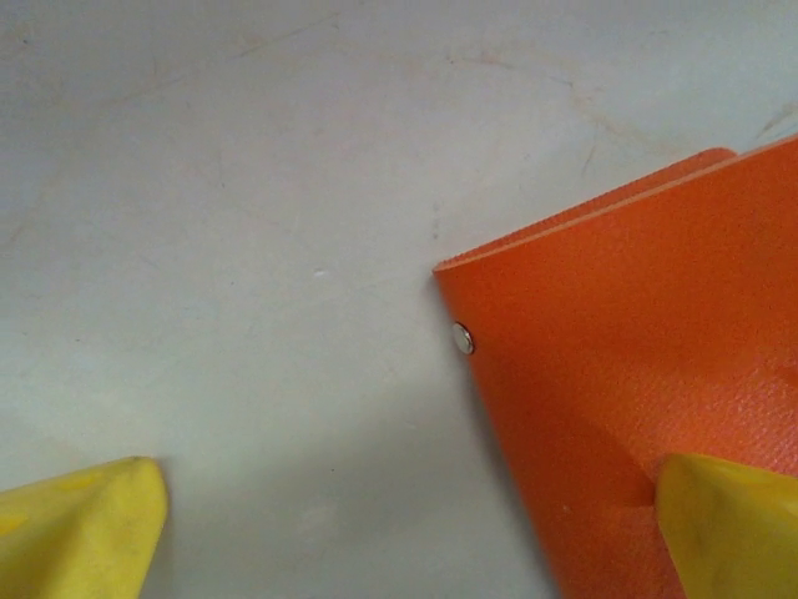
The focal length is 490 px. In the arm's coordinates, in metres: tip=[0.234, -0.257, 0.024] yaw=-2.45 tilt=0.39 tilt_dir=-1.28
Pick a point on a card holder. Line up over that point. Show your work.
Card holder: at (624, 412)
Spot straight below the gripper: (401, 462)
Offset right in the image ≈ 0.039 m
Offset up in the image ≈ 0.013 m
Image right, in the arm's axes = (cos(yaw), sin(yaw)) = (cos(-2.45), sin(-2.45)) = (-0.770, -0.638)
Image up, in the arm's axes = (-sin(yaw), cos(yaw)) = (0.638, -0.770)
Move = offset right * image right + offset up * image up = 0.039 * (-0.770, -0.638) + 0.013 * (0.638, -0.770) = (-0.022, -0.035) m
Target = tip + move = (0.234, -0.257) + (-0.022, -0.035) = (0.212, -0.292) m
Distance to move = sqrt((-0.022)^2 + (-0.035)^2) = 0.041 m
Lined up already (within 0.02 m)? 0.041 >= 0.02, so no
